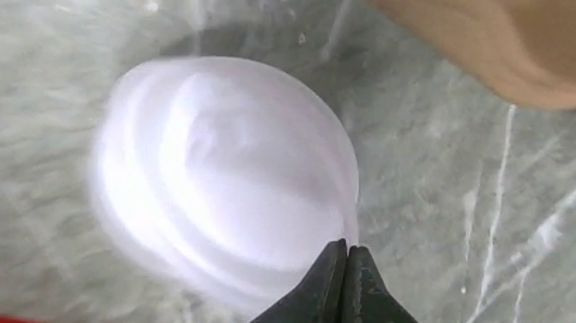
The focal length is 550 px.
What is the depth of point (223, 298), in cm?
22.8
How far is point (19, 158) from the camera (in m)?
0.193
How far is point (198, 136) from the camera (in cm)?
19.9
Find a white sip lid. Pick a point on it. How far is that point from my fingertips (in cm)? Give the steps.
Where the fingertips would meet: at (350, 256), depth ≈ 14.9 cm
White sip lid: at (225, 172), depth ≈ 20.7 cm
Forward = object depth - fingertip depth = 20.7 - 14.9 = 5.8 cm
Right of the fingertips ≈ -4.9 cm
Down from the fingertips ≈ -2.5 cm
Straight-line distance = √(forward² + right² + down²) = √(5.8² + (-4.9)² + (-2.5)²) = 8.0 cm
